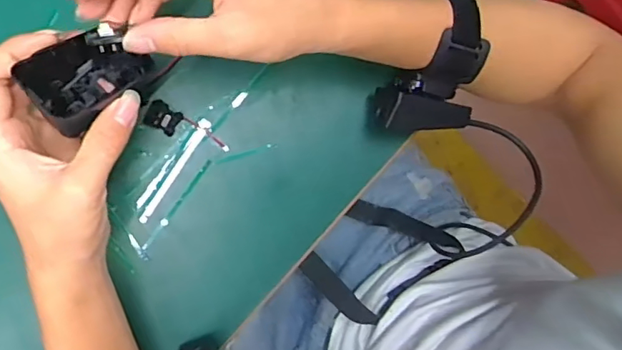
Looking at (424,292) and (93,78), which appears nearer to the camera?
(93,78)

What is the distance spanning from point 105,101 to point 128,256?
13.9 cm

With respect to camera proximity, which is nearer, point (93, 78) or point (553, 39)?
point (93, 78)

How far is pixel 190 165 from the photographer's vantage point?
39.7cm

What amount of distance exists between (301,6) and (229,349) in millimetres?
397

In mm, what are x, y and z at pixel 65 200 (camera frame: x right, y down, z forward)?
(-135, 14, 290)

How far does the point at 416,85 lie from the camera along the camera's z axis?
14.86 inches

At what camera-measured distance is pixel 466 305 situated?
0.456 m

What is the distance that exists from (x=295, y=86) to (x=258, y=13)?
12.4 cm

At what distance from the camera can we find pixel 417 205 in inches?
22.89

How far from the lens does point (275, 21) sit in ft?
0.945

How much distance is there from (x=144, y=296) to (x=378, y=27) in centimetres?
25.8

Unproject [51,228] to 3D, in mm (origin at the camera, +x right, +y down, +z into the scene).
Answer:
(-147, 30, 298)

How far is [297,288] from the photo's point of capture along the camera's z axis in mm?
572

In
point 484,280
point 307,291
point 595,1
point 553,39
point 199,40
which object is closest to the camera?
point 199,40

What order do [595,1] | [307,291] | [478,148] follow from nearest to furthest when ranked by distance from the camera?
[307,291]
[478,148]
[595,1]

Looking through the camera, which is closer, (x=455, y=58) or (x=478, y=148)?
(x=455, y=58)

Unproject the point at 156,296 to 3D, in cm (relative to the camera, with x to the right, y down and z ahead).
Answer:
(-11.6, 9.2, 39.7)

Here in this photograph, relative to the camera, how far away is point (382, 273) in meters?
0.550

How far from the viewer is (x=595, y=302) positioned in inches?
11.95

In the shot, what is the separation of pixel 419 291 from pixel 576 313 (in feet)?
0.655

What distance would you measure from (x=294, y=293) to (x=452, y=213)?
0.196 m

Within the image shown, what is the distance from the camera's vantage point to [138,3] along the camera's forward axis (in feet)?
1.018
